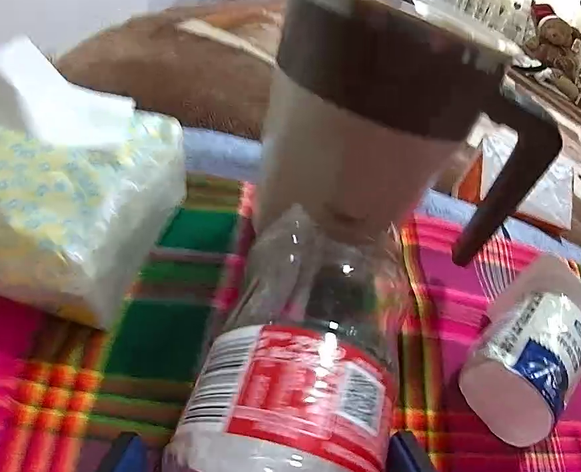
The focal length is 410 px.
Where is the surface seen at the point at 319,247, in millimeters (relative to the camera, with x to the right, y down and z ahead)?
(9, 4, 134)

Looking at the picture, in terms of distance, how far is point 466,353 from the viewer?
0.18 metres

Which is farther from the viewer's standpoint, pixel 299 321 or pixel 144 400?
pixel 144 400

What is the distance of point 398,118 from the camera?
0.426 feet

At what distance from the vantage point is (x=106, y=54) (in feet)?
1.58

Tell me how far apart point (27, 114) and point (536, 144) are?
0.20 metres

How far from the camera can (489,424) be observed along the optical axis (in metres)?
0.15

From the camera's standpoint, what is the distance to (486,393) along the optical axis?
0.463 feet

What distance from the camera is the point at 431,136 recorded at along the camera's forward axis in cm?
13.5

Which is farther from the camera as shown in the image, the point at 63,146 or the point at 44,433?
the point at 63,146

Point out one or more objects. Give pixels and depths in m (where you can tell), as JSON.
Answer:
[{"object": "brown travel mug", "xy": [370, 126], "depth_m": 0.133}, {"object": "yellow tissue pack", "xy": [37, 206], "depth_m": 0.124}, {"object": "clear plastic bottle", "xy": [297, 399]}]

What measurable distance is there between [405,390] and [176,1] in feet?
6.38

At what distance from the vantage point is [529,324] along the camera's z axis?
0.462 ft

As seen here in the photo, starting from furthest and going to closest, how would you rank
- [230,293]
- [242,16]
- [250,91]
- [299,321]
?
1. [242,16]
2. [250,91]
3. [230,293]
4. [299,321]

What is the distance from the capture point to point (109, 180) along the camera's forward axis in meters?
0.14

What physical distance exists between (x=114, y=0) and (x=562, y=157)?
1.48m

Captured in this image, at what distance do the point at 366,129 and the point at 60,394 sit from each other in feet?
0.47

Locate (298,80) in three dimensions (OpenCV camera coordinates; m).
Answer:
(0.003, -0.055, 0.137)
